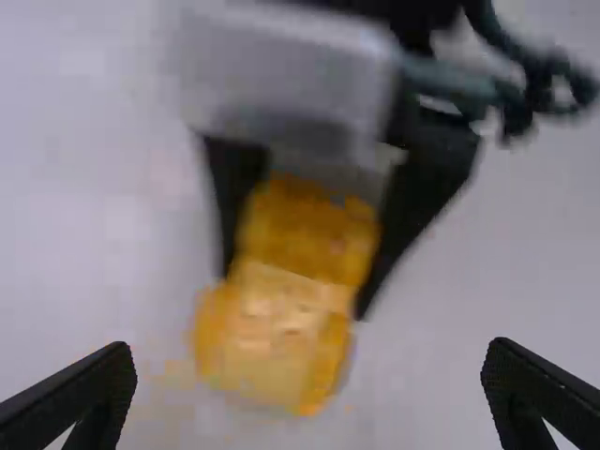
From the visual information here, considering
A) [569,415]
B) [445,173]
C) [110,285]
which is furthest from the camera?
[110,285]

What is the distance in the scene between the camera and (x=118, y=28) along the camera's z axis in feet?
0.76

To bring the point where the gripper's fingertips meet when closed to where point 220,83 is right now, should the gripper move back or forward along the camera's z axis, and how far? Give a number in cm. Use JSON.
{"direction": "back", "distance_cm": 2.1}

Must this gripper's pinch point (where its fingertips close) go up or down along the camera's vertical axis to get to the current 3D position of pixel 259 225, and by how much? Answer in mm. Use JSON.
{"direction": "up", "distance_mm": 36}

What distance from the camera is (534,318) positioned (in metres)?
0.18

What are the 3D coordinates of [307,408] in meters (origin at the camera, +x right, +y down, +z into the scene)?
(0.000, 0.068, 0.137)

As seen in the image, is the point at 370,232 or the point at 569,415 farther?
the point at 370,232

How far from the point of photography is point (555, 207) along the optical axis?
0.21 meters

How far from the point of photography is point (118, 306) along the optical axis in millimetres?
166

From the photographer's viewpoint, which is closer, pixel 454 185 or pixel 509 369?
pixel 509 369

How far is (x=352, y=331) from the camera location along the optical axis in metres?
0.17

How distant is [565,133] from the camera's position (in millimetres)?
230

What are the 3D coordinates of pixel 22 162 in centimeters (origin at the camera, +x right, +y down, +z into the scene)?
(-14.9, -3.5, 19.0)

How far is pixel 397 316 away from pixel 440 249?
4.4 cm

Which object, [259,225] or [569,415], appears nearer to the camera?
[569,415]

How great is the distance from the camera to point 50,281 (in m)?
0.17

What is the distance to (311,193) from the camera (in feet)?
0.49

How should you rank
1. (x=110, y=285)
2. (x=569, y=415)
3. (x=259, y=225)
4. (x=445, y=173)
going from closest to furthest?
(x=569, y=415) → (x=445, y=173) → (x=259, y=225) → (x=110, y=285)

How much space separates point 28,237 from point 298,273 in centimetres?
13.6

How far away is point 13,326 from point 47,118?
11.4 centimetres

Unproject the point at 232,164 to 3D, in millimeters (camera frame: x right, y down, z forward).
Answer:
(-28, -24, 135)

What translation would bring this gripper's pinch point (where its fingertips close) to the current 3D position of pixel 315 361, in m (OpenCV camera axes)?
(0.002, 0.013, 0.035)

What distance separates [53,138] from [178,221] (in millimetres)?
87

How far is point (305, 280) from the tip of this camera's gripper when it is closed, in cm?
4.7

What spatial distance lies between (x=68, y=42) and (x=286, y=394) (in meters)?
0.24

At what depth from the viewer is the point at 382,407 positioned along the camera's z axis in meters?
0.16

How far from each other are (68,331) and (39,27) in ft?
0.63
